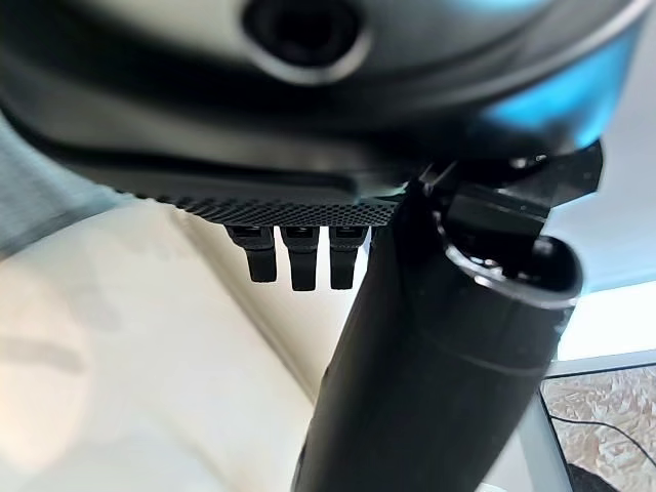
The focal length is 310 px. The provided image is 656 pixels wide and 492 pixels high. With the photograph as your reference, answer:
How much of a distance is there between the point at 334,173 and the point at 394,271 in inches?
0.99

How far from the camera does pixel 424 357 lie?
6.8cm

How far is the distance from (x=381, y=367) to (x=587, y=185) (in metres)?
0.058

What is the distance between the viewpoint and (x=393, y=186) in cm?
6.6

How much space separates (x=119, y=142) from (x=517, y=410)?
9.5 cm

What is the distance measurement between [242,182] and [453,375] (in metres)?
0.059

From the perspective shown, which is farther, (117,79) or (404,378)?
(404,378)

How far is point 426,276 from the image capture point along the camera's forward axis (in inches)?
2.47

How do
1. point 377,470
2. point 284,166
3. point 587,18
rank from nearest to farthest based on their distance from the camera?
point 587,18
point 284,166
point 377,470

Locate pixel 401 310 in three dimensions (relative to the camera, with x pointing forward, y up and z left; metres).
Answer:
(0.067, -0.011, -0.013)

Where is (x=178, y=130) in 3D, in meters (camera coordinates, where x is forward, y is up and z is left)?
(0.053, 0.022, 0.028)

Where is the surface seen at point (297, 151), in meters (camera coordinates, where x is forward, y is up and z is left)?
(0.056, 0.019, 0.008)

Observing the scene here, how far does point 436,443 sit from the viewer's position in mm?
73

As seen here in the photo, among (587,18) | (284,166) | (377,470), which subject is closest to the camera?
(587,18)

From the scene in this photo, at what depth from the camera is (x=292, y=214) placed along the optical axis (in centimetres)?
9.3

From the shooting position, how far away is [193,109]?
0.165ft

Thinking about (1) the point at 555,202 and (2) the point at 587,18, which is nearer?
(2) the point at 587,18

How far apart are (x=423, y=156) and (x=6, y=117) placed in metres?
0.073

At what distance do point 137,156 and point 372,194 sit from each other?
0.150 feet

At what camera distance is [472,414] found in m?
0.068

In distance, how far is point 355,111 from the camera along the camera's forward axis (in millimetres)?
51

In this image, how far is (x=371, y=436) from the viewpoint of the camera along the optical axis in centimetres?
8.0

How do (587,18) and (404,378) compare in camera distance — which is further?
(404,378)
